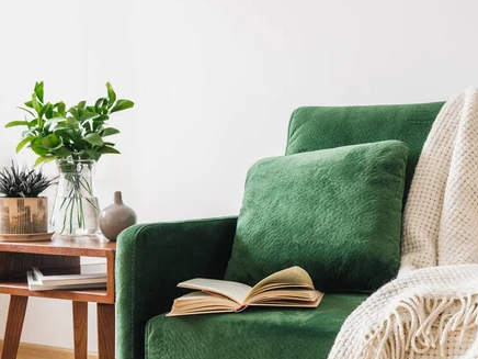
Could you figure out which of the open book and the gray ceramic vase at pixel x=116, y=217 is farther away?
The gray ceramic vase
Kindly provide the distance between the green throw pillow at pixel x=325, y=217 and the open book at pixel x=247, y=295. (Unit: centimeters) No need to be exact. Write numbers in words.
Thirty-two centimetres
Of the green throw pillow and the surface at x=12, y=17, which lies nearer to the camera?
The green throw pillow
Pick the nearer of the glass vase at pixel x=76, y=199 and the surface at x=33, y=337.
The glass vase at pixel x=76, y=199
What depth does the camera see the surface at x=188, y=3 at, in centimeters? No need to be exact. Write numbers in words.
Three hundred seventy centimetres
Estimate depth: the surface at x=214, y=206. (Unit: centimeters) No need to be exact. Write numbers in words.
Three hundred sixty-eight centimetres
